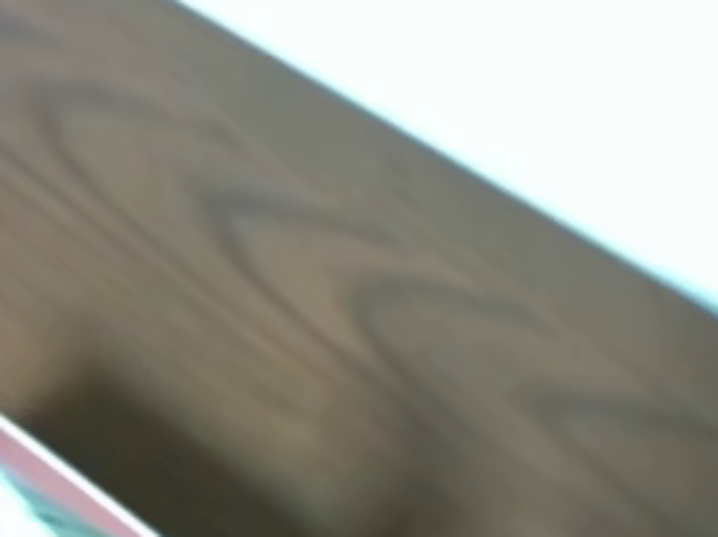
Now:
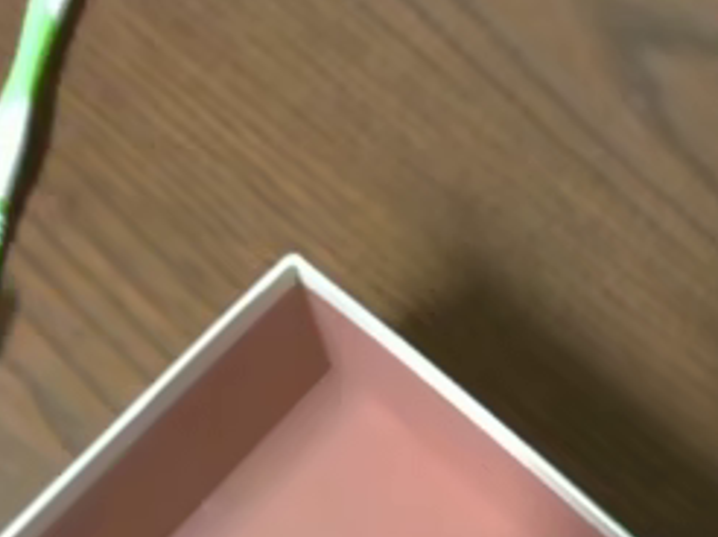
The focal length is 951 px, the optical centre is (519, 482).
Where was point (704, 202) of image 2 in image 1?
[273, 316]
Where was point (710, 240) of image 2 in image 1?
[277, 341]
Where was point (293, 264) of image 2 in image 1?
out of view
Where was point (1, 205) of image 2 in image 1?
out of view
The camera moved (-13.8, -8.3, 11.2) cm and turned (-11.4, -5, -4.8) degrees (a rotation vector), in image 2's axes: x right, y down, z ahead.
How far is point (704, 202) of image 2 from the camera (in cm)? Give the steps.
Same point in image 1: (273, 316)
Lens distortion: small
Without the rotation = (273, 316) rotated by (11.4, 5, 4.8) degrees = (372, 99)
Disparity in x = 372 - 704 = -332 px
Pixels from centre = 372 - 519 = -147 px
Depth = (focal length * move right - pixels from centre * move ahead) / disparity = (951 * (-13.8) - (-147) * 11.2) / (-332) = (-13123.8 - (-1646.4)) / (-332) = -11477.4 / (-332) = 34.6 cm
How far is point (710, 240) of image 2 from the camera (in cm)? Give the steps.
Same point in image 1: (277, 341)
Lens distortion: small
Without the rotation = (277, 341) rotated by (11.4, 5, 4.8) degrees = (375, 126)
Disparity in x = 375 - 710 = -335 px
Pixels from centre = 375 - 519 = -144 px
Depth = (focal length * move right - pixels from centre * move ahead) / disparity = (951 * (-13.8) - (-144) * 11.2) / (-335) = (-13123.8 - (-1612.8)) / (-335) = -11511 / (-335) = 34.4 cm
